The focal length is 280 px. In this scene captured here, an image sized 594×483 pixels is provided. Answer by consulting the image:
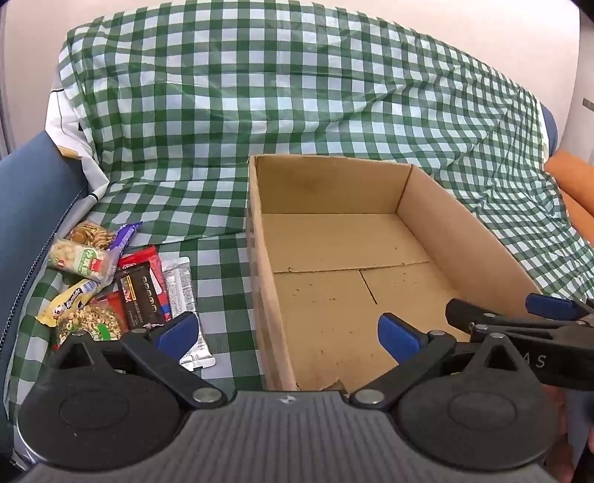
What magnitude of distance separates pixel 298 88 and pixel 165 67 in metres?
0.305

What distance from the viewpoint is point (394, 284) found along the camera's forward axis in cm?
35.1

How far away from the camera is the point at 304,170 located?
40.1 cm

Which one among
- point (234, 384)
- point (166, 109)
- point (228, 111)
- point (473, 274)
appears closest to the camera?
point (234, 384)

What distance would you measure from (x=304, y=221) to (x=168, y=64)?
0.454 meters

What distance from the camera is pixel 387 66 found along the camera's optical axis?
0.566 metres

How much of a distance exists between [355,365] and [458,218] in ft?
0.814

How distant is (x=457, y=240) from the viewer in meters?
0.343

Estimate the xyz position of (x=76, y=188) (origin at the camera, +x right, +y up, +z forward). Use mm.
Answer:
(-431, 119, 424)

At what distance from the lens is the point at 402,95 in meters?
0.604

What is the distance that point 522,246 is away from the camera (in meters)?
0.518

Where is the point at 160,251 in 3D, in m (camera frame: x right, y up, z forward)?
(-0.198, -0.005, 0.389)

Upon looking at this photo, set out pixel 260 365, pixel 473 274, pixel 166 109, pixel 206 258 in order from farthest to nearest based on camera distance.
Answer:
1. pixel 166 109
2. pixel 206 258
3. pixel 473 274
4. pixel 260 365

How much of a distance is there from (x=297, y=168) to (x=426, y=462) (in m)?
0.394

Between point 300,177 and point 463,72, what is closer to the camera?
point 300,177

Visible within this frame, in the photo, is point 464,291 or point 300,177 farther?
point 300,177

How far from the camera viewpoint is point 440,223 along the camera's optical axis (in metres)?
0.376

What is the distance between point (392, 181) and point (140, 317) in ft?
1.403

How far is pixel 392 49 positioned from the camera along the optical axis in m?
0.551

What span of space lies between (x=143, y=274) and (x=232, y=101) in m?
0.412

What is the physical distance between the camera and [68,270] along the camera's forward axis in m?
0.287

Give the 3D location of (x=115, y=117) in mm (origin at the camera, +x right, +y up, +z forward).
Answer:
(-372, 279, 455)

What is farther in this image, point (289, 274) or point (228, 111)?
point (228, 111)
